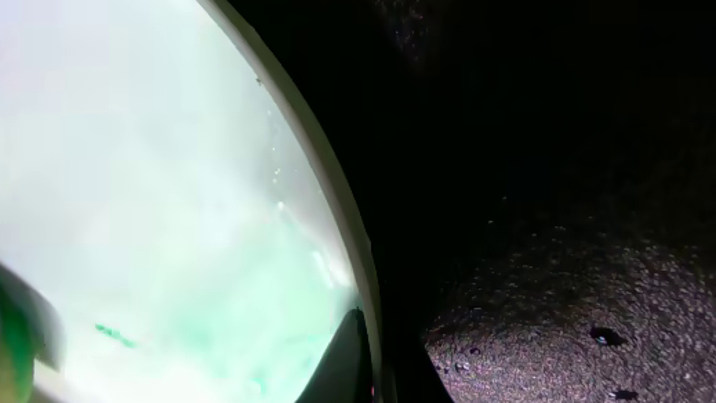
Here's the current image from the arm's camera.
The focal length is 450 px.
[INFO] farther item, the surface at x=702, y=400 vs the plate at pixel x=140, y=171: the plate at pixel x=140, y=171
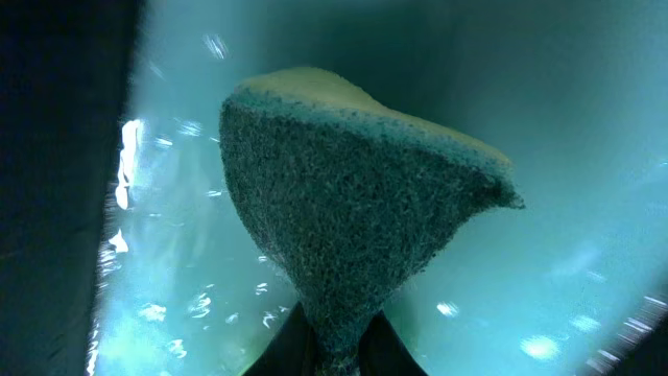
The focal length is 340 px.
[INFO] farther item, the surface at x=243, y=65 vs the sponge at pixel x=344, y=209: the surface at x=243, y=65
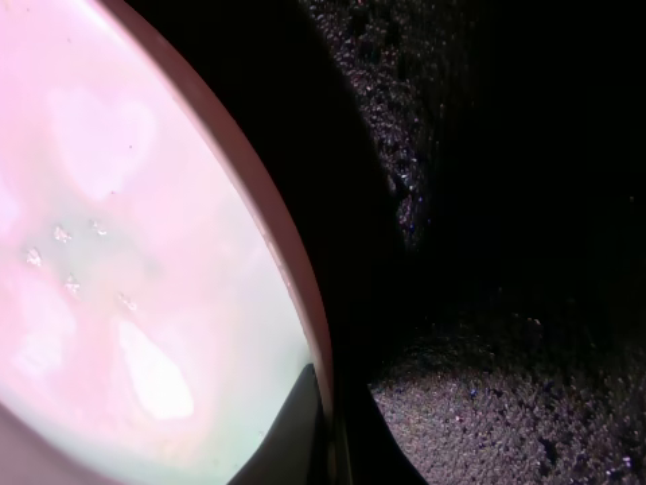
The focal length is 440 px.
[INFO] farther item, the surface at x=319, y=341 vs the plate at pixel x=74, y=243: the plate at pixel x=74, y=243
